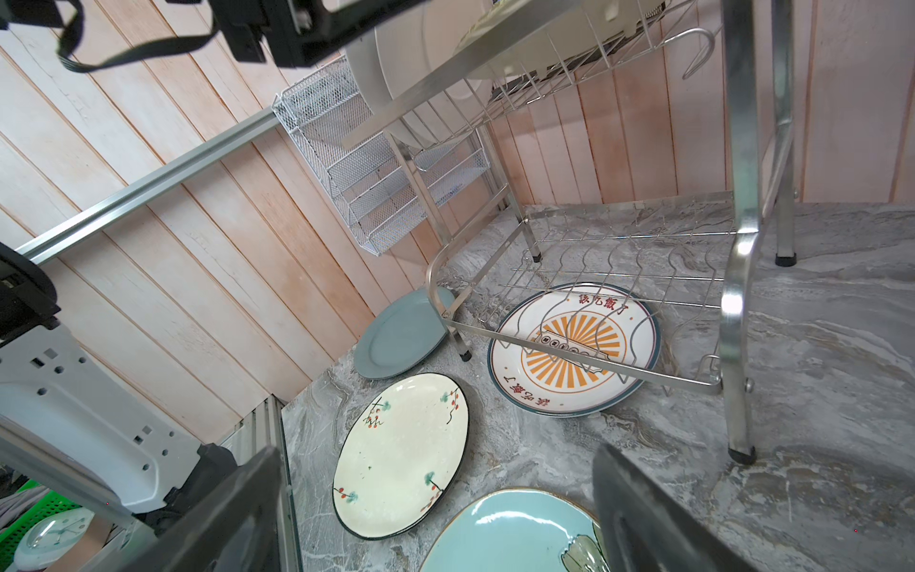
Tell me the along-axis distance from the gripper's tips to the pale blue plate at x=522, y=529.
10.1 centimetres
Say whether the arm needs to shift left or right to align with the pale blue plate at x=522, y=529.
right
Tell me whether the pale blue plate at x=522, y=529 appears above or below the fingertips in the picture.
below
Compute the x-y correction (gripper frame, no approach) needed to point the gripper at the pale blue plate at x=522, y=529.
right: 7.3 centimetres, down: 22.3 centimetres
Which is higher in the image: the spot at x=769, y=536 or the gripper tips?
the gripper tips
